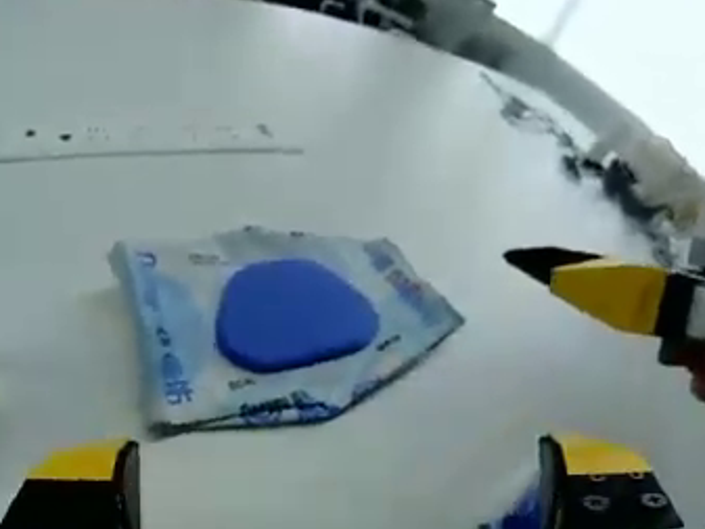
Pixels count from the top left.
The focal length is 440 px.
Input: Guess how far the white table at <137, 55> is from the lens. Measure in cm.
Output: 45.3 cm
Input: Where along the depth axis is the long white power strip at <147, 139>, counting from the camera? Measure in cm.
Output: 34.8 cm
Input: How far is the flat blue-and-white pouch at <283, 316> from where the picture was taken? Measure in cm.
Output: 26.2 cm
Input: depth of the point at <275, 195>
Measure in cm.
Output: 36.5 cm
